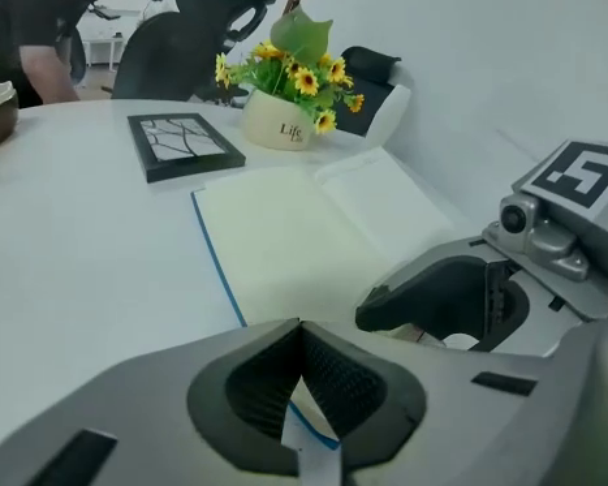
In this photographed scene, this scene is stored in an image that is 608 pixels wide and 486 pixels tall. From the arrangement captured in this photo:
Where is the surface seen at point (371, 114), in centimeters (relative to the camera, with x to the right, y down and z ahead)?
(31.4, -58.4, 75.3)

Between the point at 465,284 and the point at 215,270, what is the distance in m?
0.169

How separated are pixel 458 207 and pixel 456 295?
75.7 centimetres

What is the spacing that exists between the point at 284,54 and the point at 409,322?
322mm

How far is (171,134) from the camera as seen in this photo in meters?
0.193

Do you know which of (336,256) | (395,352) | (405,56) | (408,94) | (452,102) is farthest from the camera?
(405,56)

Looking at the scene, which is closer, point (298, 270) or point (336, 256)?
point (298, 270)

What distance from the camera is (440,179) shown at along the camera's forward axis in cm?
68.4

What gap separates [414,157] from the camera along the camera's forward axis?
753 mm

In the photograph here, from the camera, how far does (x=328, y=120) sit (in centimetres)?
22.3

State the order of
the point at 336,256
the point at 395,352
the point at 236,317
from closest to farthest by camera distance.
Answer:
the point at 395,352 → the point at 236,317 → the point at 336,256

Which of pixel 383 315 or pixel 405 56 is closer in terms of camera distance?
pixel 383 315

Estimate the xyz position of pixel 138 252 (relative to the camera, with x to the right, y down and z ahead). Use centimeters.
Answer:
(-11.2, 0.9, 11.1)

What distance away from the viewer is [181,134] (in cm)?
20.1

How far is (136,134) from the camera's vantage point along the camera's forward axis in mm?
163

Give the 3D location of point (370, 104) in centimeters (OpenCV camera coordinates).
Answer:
(31.3, -63.5, 75.0)

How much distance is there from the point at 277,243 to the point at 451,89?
95.2 centimetres

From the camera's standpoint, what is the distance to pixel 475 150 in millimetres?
546

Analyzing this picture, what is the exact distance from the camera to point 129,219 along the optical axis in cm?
12.1

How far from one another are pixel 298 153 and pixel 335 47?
1.322 m

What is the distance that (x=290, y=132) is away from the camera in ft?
0.889

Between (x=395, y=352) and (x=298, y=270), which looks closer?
(x=395, y=352)

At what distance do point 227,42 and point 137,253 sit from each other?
1.747 feet
